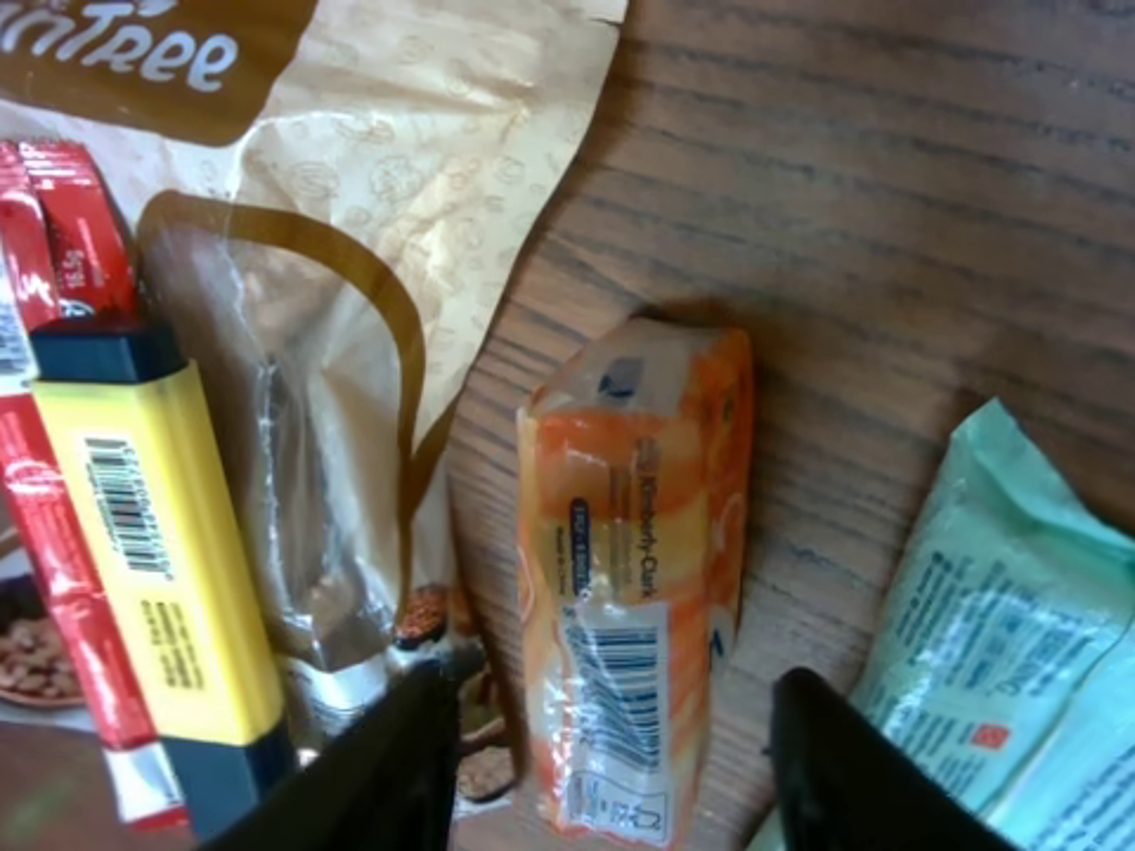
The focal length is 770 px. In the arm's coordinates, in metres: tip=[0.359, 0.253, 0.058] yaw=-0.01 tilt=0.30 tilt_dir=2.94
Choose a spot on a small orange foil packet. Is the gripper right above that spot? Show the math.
Small orange foil packet: pixel (634, 544)
Where the gripper would land: (647, 646)
Offset right in the image ~ -0.002 m
Offset up in the image ~ 0.015 m
Image right, in the arm's axes = (cos(yaw), sin(yaw)) = (cos(-0.01), sin(-0.01)) = (1.000, -0.010)
Image up, in the arm's axes = (-sin(yaw), cos(yaw)) = (0.010, 1.000)
Move = offset right * image right + offset up * image up = -0.002 * (1.000, -0.010) + 0.015 * (0.010, 1.000) = (-0.002, 0.015) m
Goal = tip + move = (0.359, 0.253) + (-0.002, 0.015) = (0.357, 0.268) m
Distance to move = sqrt((-0.002)**2 + 0.015**2) = 0.015 m
Lined up (within 0.02 m)? 0.015 < 0.02, so yes
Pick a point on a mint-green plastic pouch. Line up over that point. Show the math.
Mint-green plastic pouch: pixel (1079, 639)
Where the gripper would land: (647, 646)
Offset right in the image ~ 0.059 m
Offset up in the image ~ -0.002 m
Image right, in the arm's axes = (cos(yaw), sin(yaw)) = (cos(-0.01), sin(-0.01)) = (1.000, -0.010)
Image up, in the arm's axes = (-sin(yaw), cos(yaw)) = (0.010, 1.000)
Move = offset right * image right + offset up * image up = 0.059 * (1.000, -0.010) + (-0.002) * (0.010, 1.000) = (0.059, -0.003) m
Goal = tip + move = (0.359, 0.253) + (0.059, -0.003) = (0.418, 0.250) m
Distance to move = sqrt(0.059**2 + (-0.003)**2) = 0.059 m
Already lined up (within 0.02 m)? 0.059 >= 0.02, so no
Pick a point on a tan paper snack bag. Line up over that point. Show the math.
Tan paper snack bag: pixel (417, 213)
Where the gripper would land: (647, 646)
Offset right in the image ~ -0.049 m
Offset up in the image ~ 0.054 m
Image right, in the arm's axes = (cos(yaw), sin(yaw)) = (cos(-0.01), sin(-0.01)) = (1.000, -0.010)
Image up, in the arm's axes = (-sin(yaw), cos(yaw)) = (0.010, 1.000)
Move = offset right * image right + offset up * image up = -0.049 * (1.000, -0.010) + 0.054 * (0.010, 1.000) = (-0.048, 0.054) m
Goal = tip + move = (0.359, 0.253) + (-0.048, 0.054) = (0.311, 0.307) m
Distance to move = sqrt((-0.048)**2 + 0.054**2) = 0.072 m
Already lined up (within 0.02 m)? 0.072 >= 0.02, so no
